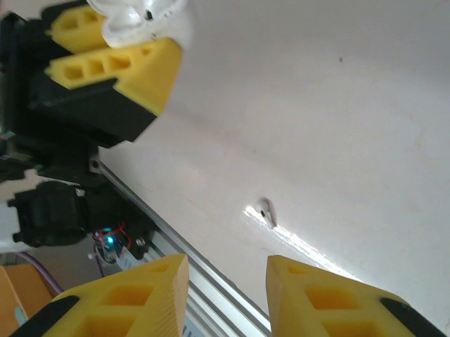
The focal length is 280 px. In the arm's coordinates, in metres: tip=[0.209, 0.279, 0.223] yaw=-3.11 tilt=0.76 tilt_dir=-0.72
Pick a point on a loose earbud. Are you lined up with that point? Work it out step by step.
Loose earbud: pixel (266, 210)
Spot straight below the gripper: (350, 208)
Offset right in the picture: about -0.090 m
Offset up in the picture: about -0.009 m
Picture right, in the arm's axes = (cos(yaw), sin(yaw)) = (cos(-3.11), sin(-3.11)) = (-1.000, -0.032)
Picture up, in the arm's axes = (-sin(yaw), cos(yaw)) = (0.032, -1.000)
Move = offset right * picture right + offset up * picture up = -0.090 * (-1.000, -0.032) + (-0.009) * (0.032, -1.000) = (0.090, 0.012) m
Goal = tip + move = (0.209, 0.279) + (0.090, 0.012) = (0.299, 0.291) m
Distance to move = sqrt(0.090^2 + 0.012^2) = 0.091 m
Lined up (within 0.02 m)? 0.091 >= 0.02, so no
